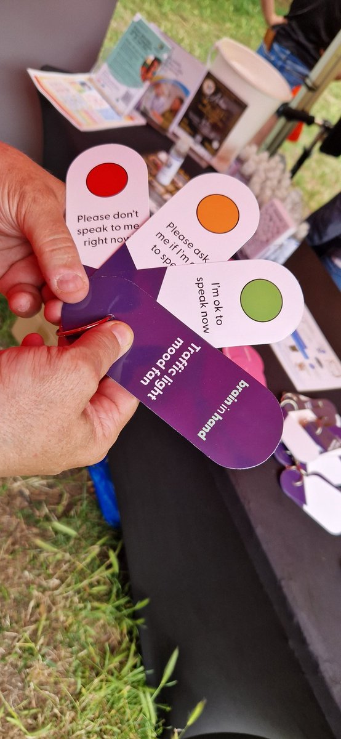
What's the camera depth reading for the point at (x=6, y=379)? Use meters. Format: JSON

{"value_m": 0.228}

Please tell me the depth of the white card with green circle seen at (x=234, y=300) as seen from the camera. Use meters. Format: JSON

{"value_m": 0.268}

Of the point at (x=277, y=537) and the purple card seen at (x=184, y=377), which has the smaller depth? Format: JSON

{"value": "purple card seen at (x=184, y=377)"}

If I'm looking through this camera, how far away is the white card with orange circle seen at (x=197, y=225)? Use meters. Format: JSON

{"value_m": 0.277}

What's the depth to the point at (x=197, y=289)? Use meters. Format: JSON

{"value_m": 0.268}

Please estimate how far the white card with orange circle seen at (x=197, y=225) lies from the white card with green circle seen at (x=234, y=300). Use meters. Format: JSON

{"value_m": 0.048}

